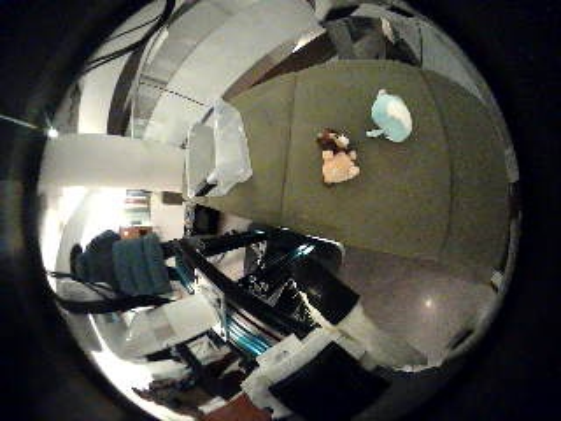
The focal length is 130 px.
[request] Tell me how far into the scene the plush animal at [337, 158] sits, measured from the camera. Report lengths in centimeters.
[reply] 30.4
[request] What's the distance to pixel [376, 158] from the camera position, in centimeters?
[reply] 31.1
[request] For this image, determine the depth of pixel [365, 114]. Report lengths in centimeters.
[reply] 31.3
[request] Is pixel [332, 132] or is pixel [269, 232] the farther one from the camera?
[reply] pixel [269, 232]
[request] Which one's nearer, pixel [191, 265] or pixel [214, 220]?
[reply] pixel [191, 265]
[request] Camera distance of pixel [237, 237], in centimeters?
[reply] 48.3
